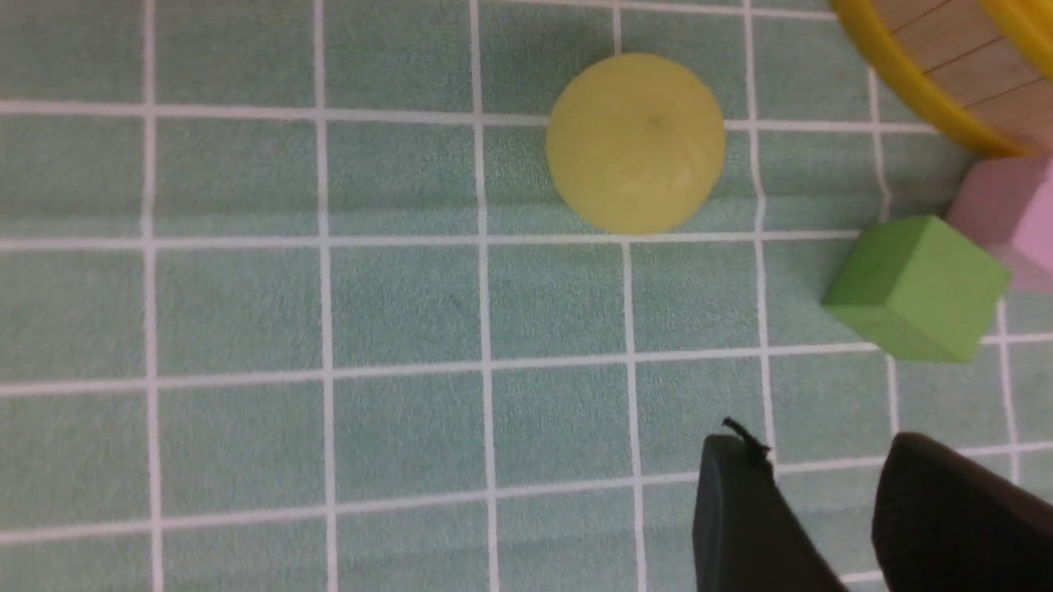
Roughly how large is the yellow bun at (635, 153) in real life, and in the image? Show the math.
Real size ≈ 5.2 cm
Opposite edges: (635, 53), (635, 233)
Apparent size = 233 − 53 = 180 px
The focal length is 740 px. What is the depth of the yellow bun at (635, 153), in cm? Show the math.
Depth = focal length × real size / apparent size = 740 × 5.2 / 180 = 21.4 cm
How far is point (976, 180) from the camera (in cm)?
26.4
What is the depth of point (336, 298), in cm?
22.5
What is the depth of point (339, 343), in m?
0.224
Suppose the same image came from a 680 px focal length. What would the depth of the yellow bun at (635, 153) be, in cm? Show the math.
Depth = focal length × real size / apparent size = 680 × 5.2 / 180 = 19.6 cm
